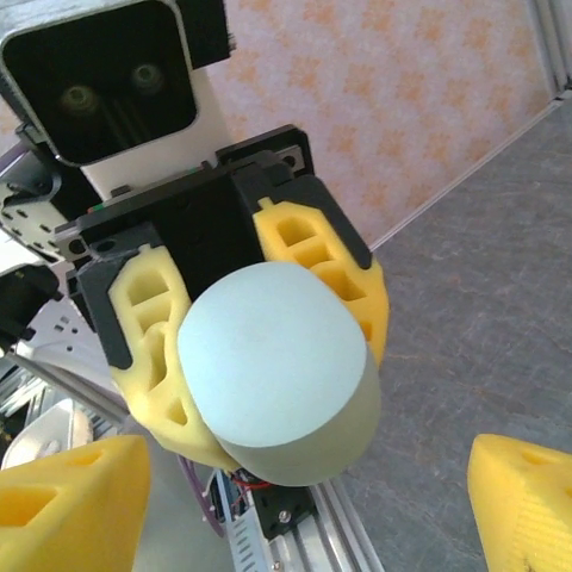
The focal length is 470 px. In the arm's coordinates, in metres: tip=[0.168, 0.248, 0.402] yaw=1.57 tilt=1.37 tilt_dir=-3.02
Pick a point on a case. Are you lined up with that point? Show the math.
Case: pixel (273, 356)
Where the gripper would land if it went straight down: (309, 457)
Error right in the image ≈ -0.001 m
Error up in the image ≈ 0.016 m
Image right, in the arm's axes = (cos(yaw), sin(yaw)) = (cos(1.57), sin(1.57)) = (0.001, 1.000)
Image up, in the arm's axes = (-sin(yaw), cos(yaw)) = (-1.000, 0.001)
Move = error right × image right + error up × image up = -0.001 × (0.001, 1.000) + 0.016 × (-1.000, 0.001) = (-0.016, -0.001) m
Target = tip + move = (0.168, 0.248) + (-0.016, -0.001) = (0.152, 0.247) m
Distance to move = √((-0.016)² + (-0.001)²) = 0.016 m
Lined up (within 0.02 m)? 0.016 < 0.02, so yes
